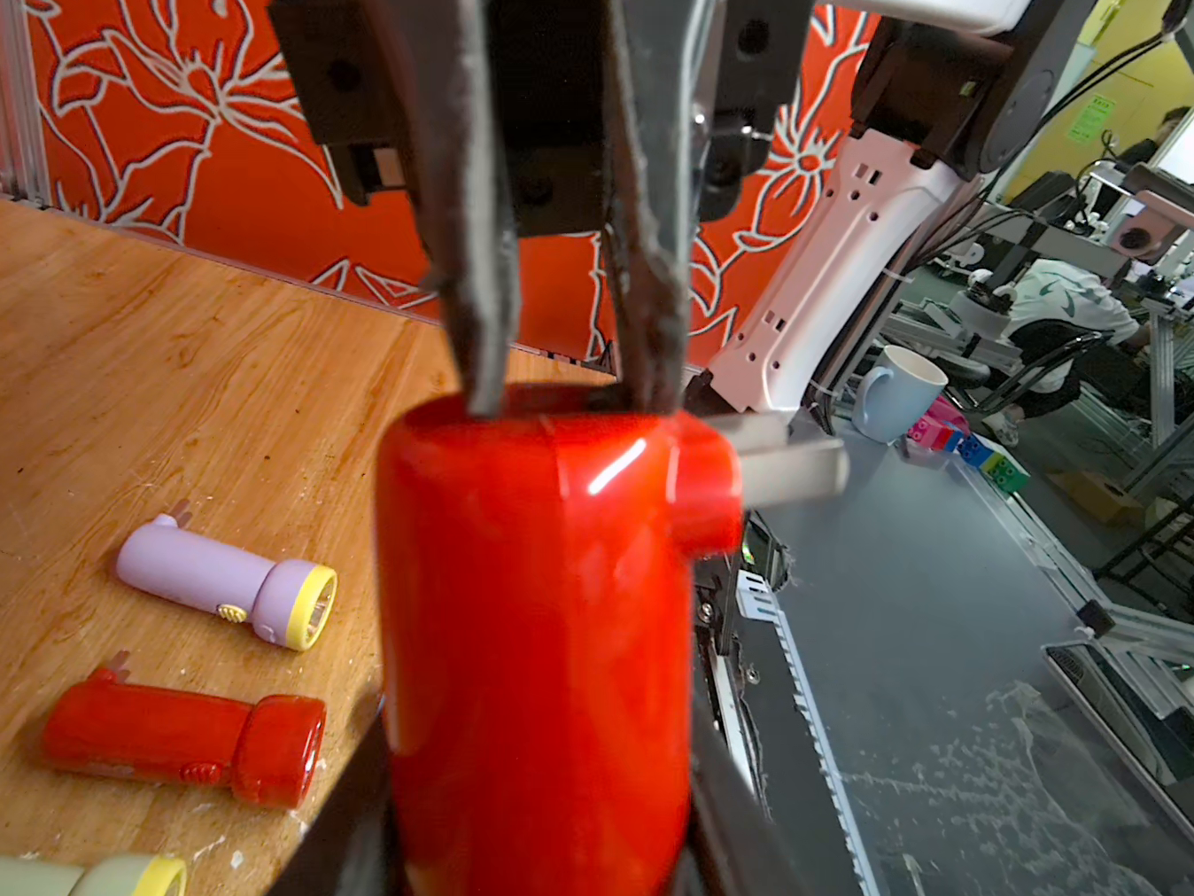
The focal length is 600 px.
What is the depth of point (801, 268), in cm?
40.1
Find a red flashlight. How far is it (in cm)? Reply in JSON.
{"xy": [120, 730], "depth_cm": 28.2}
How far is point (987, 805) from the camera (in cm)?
41.8
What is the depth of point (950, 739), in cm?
45.5
